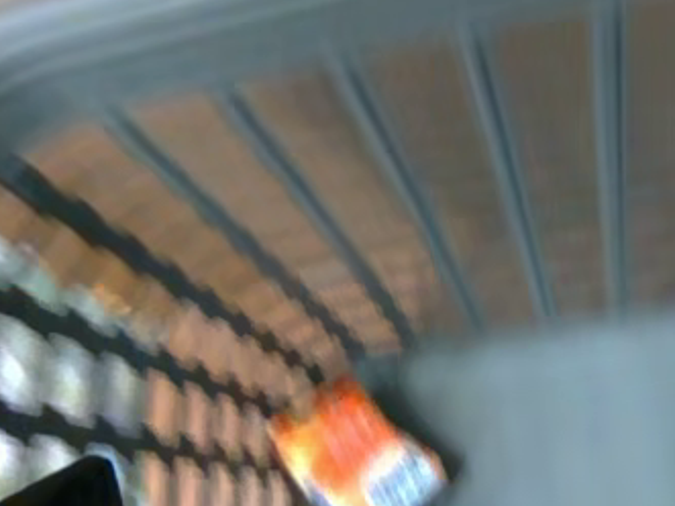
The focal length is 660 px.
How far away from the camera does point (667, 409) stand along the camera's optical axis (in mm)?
310

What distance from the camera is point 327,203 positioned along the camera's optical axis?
236 millimetres

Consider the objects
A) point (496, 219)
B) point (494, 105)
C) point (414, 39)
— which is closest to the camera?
point (414, 39)

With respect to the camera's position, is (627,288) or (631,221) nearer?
(631,221)

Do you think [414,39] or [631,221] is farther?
[631,221]

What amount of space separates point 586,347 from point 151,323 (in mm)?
214

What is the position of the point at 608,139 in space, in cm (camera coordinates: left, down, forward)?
(-8.6, -3.6, 20.0)

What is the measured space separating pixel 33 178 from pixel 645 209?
8.12 inches

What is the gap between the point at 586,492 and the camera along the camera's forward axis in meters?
0.308

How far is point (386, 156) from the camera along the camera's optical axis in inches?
8.31

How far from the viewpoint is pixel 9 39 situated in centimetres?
17.4

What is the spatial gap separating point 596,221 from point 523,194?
3.8 centimetres

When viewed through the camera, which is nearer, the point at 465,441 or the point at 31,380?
the point at 31,380

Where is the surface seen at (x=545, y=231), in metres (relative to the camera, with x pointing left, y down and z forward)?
(-0.082, -0.008, 0.251)

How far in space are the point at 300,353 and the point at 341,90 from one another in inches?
7.50

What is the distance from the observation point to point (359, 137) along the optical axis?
205 millimetres

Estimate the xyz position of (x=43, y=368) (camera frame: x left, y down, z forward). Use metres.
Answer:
(0.093, 0.037, 0.227)

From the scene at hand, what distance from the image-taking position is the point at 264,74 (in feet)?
0.596

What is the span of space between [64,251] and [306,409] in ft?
0.526

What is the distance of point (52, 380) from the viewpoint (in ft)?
0.751

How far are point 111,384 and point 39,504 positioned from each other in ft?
0.584

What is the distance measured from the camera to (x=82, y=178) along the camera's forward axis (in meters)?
0.222

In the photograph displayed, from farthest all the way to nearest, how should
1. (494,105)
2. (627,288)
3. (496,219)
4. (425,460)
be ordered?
(425,460)
(627,288)
(496,219)
(494,105)
